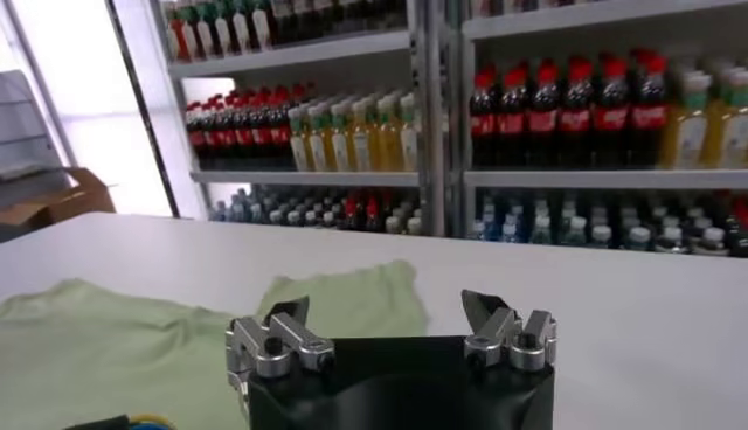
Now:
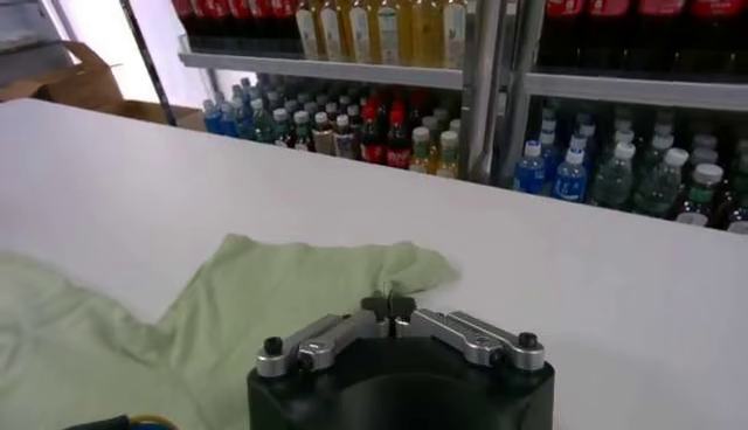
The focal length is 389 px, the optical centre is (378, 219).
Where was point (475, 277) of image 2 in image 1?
[430, 277]
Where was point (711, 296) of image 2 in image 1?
[545, 272]
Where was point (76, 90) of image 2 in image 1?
[74, 209]
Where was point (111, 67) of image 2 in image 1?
[108, 187]
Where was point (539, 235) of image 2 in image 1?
[464, 256]
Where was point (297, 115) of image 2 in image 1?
[290, 214]
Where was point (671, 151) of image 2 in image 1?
[574, 218]
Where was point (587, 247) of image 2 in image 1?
[488, 259]
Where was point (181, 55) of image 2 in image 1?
[192, 174]
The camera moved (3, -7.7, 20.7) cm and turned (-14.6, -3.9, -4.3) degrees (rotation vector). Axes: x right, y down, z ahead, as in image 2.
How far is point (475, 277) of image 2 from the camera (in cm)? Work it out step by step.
Match in image 1: (430, 277)
Lens distortion: small
Without the rotation = (430, 277) rotated by (14.6, 3.9, 4.3) degrees = (456, 182)
Parallax in y = 182 - 277 = -95 px
Pixels from centre = 182 - 219 = -37 px
Depth = (focal length * move down - pixels from centre * move ahead) / parallax = (389 * (-7.7) - (-37) * 20.7) / (-95) = (-2995.3 - (-765.9)) / (-95) = -2229.4 / (-95) = 23.5 cm
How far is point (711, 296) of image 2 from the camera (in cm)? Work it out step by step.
Match in image 1: (545, 272)
Lens distortion: small
Without the rotation = (545, 272) rotated by (14.6, 3.9, 4.3) degrees = (575, 186)
Parallax in x = 575 - 711 = -136 px
Pixels from centre = 575 - 378 = 197 px
Depth = (focal length * move right - pixels from centre * move ahead) / parallax = (389 * 3 - 197 * 20.7) / (-136) = (1167 - 4077.9) / (-136) = -2910.9 / (-136) = 21.4 cm
